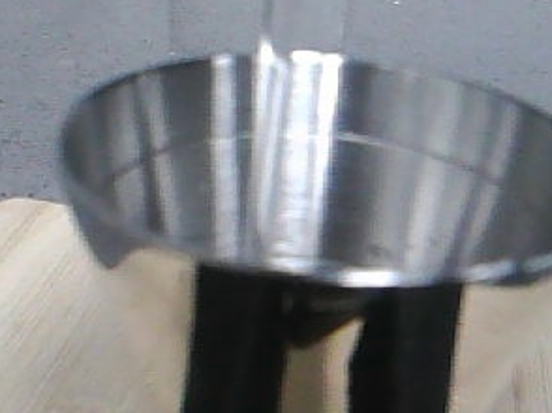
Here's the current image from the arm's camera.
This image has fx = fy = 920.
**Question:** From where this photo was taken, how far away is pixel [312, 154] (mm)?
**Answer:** 112 mm

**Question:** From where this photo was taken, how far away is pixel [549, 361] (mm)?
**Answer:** 279 mm

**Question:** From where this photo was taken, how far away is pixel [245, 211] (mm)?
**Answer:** 111 mm

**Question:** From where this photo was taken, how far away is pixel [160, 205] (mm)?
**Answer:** 103 mm

